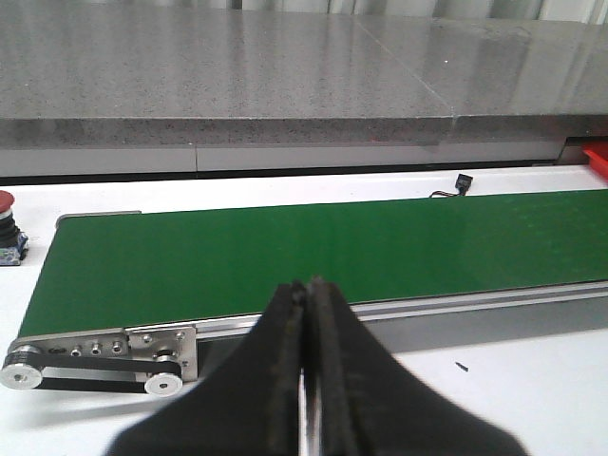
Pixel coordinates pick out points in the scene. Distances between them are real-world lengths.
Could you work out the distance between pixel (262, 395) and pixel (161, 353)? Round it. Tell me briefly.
Just about 13 in.

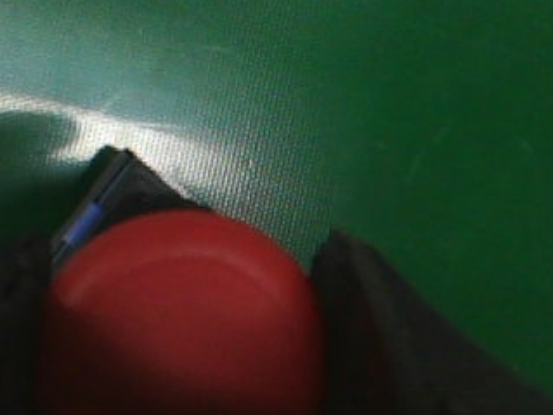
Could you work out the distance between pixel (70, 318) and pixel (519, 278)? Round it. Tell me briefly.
Just about 5 in.

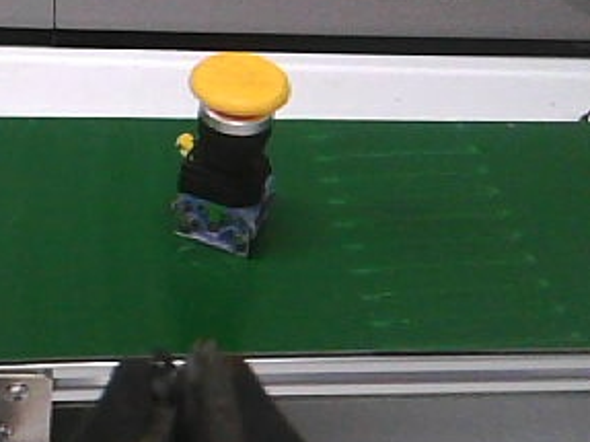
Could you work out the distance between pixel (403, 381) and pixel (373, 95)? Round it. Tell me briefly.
Just about 12 in.

